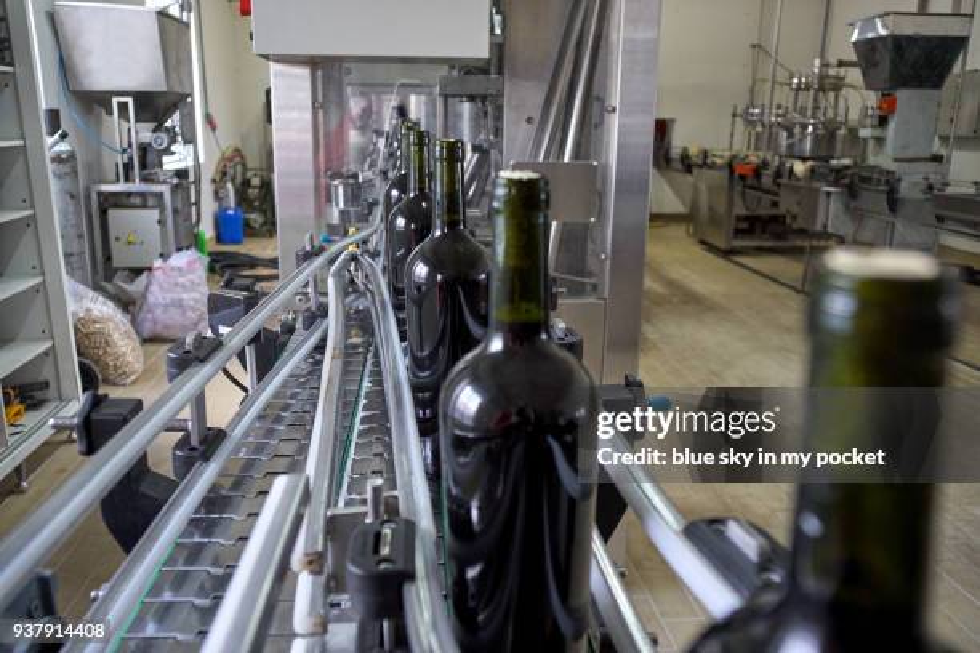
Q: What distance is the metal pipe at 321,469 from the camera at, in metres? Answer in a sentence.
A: From where the picture was taken, the metal pipe at 321,469 is about 1.536 m away.
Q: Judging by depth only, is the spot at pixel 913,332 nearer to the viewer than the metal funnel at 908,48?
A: yes
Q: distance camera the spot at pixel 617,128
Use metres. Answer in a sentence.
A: Looking through the camera, the spot at pixel 617,128 is about 2.661 m away.
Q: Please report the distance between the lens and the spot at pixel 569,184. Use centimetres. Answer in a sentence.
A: Looking through the camera, the spot at pixel 569,184 is about 267.4 cm away.
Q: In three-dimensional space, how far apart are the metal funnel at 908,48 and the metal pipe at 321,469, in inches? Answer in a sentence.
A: The 3D distance between the metal funnel at 908,48 and the metal pipe at 321,469 comes to 165.7 in.
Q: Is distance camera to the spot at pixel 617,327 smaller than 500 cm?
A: yes
